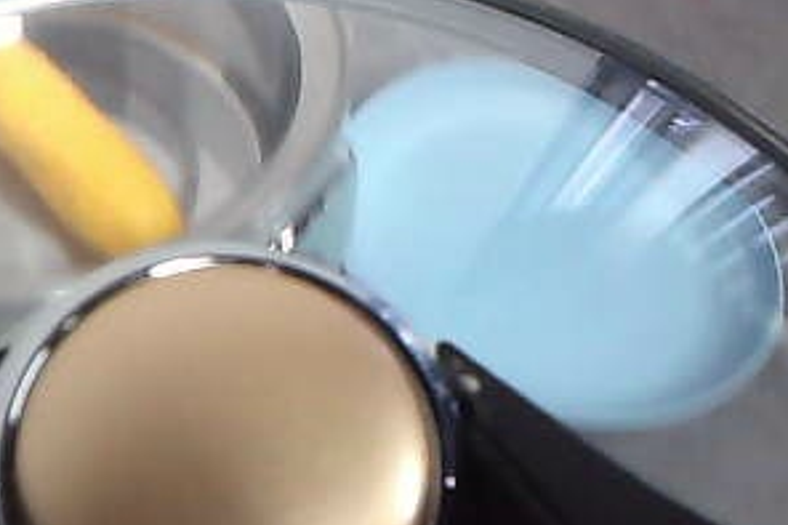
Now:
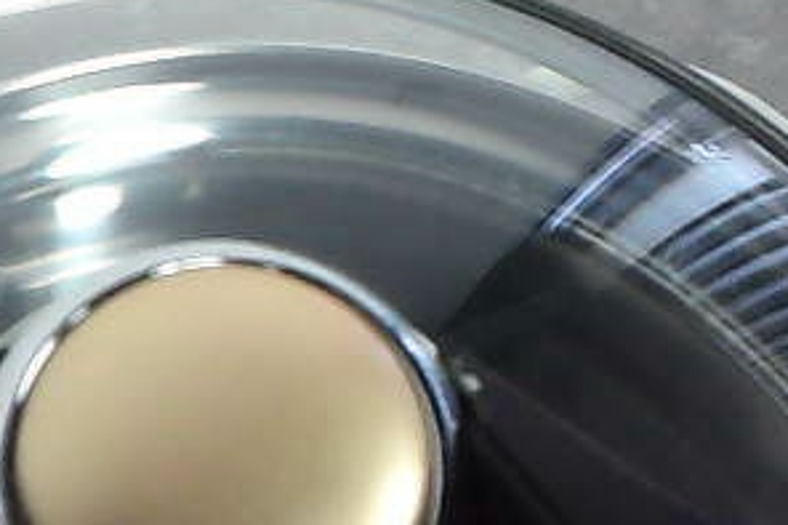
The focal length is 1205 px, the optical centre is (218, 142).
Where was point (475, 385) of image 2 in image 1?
on the gripper
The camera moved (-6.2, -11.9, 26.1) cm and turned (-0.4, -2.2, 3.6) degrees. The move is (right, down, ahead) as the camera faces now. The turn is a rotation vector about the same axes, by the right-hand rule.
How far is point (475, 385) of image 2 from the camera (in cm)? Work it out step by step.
Same point in image 1: it moves with the camera, so can't triangulate
Depth ≈ 11.9 cm
